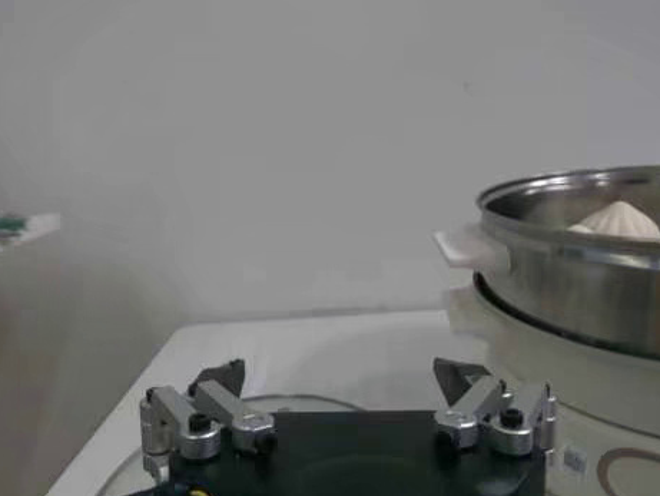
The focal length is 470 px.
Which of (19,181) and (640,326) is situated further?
(19,181)

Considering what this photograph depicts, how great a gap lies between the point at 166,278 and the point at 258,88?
331 mm

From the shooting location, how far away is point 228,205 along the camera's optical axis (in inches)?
28.35

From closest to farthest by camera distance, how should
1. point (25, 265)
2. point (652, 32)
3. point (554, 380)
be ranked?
point (554, 380) → point (652, 32) → point (25, 265)

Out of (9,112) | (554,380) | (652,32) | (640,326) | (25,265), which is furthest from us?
(25,265)

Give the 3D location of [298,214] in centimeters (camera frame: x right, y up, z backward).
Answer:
(-4.9, 5.1, -72.0)

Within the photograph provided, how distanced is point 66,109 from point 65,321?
348 mm

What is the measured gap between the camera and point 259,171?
70.5 cm

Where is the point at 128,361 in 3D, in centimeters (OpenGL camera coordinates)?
(-35.0, -19.7, -79.7)

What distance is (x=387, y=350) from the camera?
0.629 metres

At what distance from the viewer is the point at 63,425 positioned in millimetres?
837

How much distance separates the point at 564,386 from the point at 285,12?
22.51 inches

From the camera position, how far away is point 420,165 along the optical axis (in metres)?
0.696

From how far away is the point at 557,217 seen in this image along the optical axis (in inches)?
18.97

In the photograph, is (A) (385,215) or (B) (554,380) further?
(A) (385,215)

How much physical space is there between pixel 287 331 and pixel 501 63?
0.483 meters

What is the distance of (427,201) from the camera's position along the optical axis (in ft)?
2.327

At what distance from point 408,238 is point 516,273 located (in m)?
0.377

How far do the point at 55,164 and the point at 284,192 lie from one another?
35.8 centimetres

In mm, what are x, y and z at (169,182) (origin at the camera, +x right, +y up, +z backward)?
(-245, 99, -714)

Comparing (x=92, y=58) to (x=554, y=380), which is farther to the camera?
(x=92, y=58)

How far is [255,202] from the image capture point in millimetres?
718

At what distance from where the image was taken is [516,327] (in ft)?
1.145
